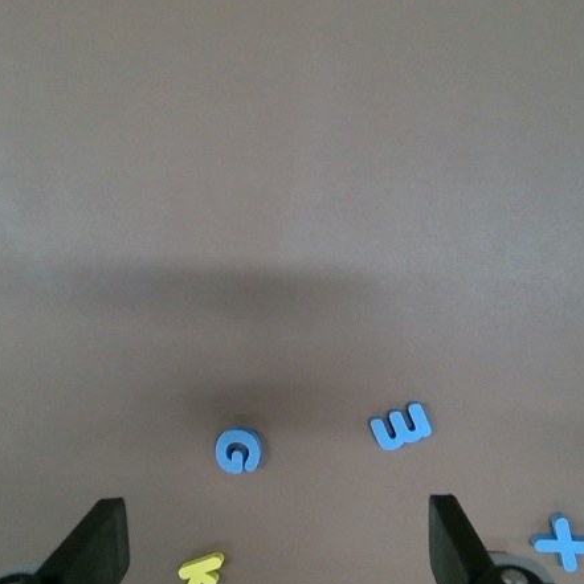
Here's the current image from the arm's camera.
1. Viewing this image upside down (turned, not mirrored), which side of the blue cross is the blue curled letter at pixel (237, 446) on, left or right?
right
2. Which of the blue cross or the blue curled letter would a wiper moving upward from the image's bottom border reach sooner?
the blue cross
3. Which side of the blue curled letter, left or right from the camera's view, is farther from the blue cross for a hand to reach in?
left
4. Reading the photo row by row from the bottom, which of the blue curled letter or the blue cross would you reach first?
the blue cross
